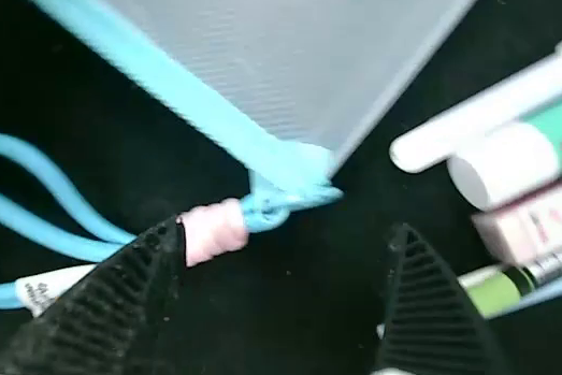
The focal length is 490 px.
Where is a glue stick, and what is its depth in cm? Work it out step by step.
Pixel: (523, 155)
Endpoints: (505, 125), (535, 188)
Size in the image = √((535 − 505)² + (188 − 125)²) = 70 px
Actual size ≈ 2.2 cm
Distance from the camera = focal length × actual size / size in the image = 490 × 2.2 / 70 = 15.4 cm
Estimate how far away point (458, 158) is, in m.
0.156
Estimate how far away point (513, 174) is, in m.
0.151
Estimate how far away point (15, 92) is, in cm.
16.0
